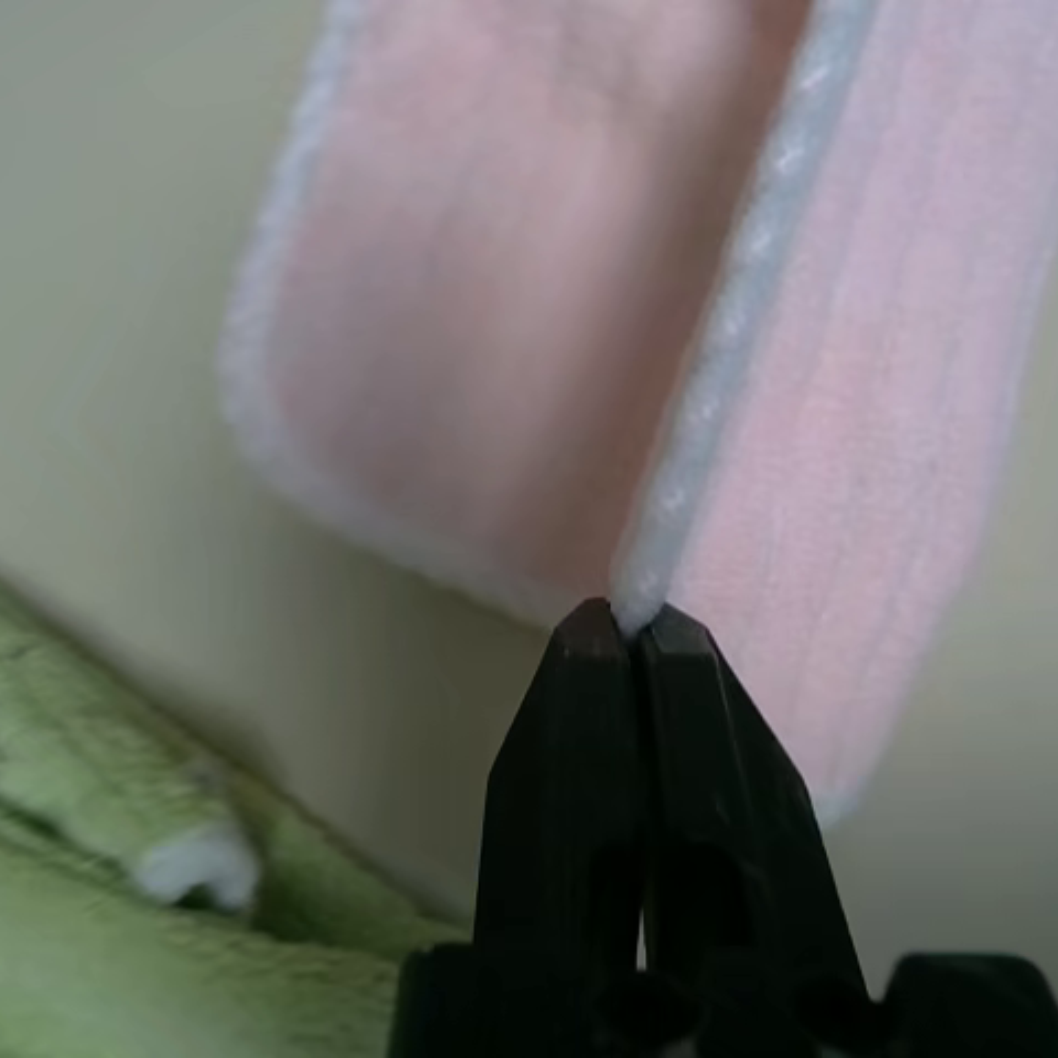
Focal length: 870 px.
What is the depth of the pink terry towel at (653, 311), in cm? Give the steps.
Real span ~ 15.8 cm
Opposite edges: (269, 198), (1009, 417)
Span in the image = sqrt((1009 - 269)**2 + (417 - 198)**2) = 772 px
Depth = focal length * real span / span in the image = 870 * 15.8 / 772 = 17.8 cm
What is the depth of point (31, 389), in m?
0.191
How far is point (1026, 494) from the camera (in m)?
0.171
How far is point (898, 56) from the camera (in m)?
0.162
